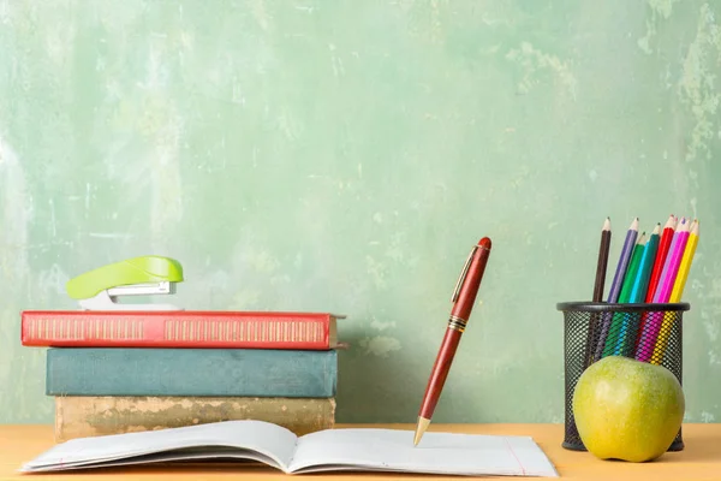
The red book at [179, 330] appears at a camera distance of 947 mm.
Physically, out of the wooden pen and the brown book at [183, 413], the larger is the brown book.
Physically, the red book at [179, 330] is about 216 mm in length.
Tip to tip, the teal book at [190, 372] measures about 197 mm.
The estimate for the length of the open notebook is 316 mm.
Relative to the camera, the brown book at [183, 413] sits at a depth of 942 mm.
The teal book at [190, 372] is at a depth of 944 mm.
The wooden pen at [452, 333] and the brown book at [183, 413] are 197 mm apart.
